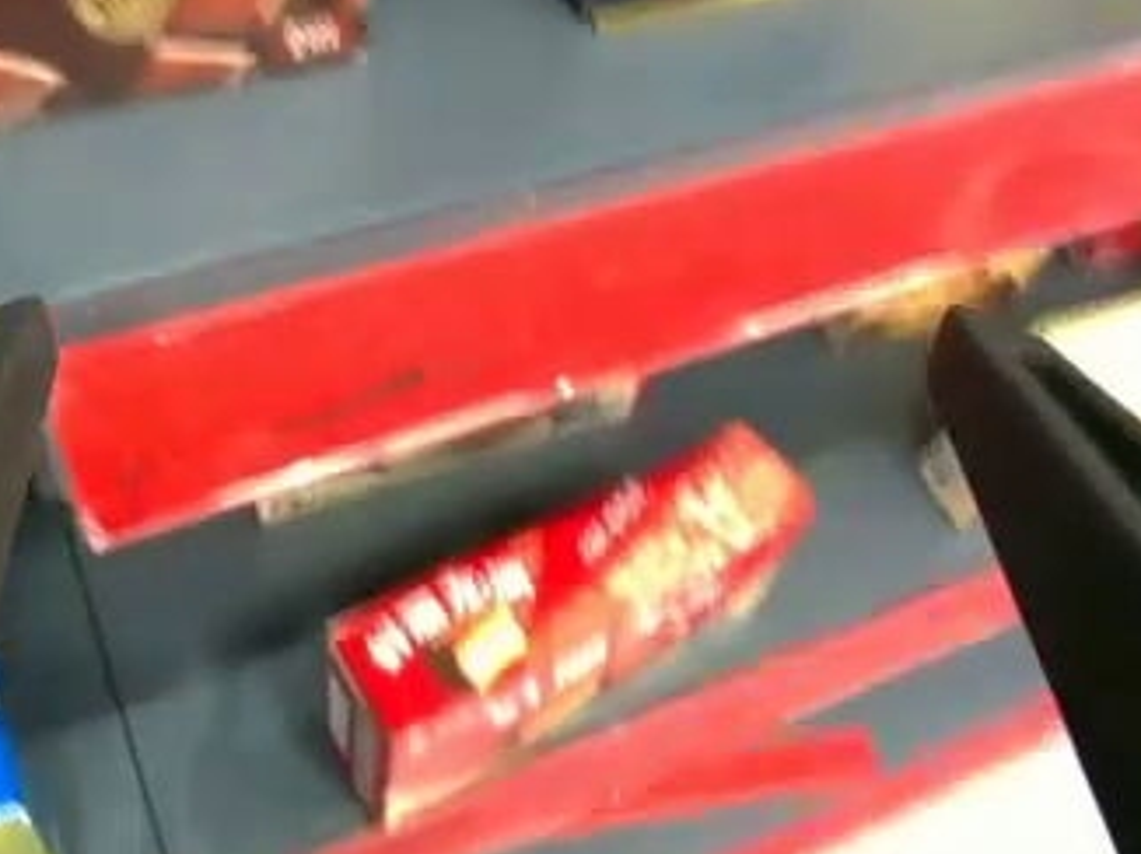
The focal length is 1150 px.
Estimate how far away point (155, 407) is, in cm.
19.3
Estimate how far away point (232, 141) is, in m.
0.209
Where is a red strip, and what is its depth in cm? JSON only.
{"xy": [264, 390], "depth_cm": 19.8}
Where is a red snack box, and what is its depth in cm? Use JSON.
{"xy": [488, 649], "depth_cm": 46.8}
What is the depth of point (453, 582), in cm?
47.9
